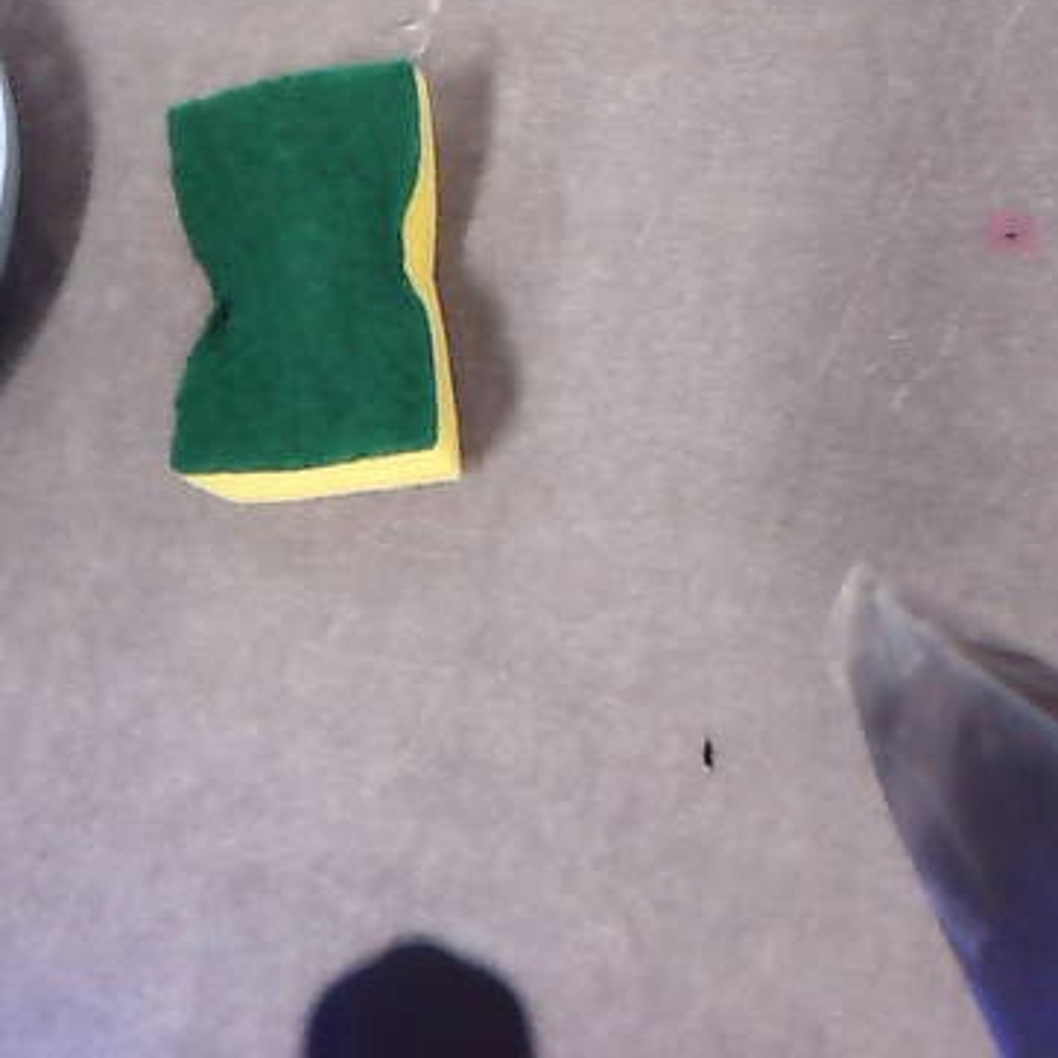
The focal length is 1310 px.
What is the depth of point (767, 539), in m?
0.295
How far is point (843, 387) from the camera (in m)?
0.298
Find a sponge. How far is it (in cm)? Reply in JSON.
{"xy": [320, 369], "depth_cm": 30.3}
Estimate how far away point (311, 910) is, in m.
0.303
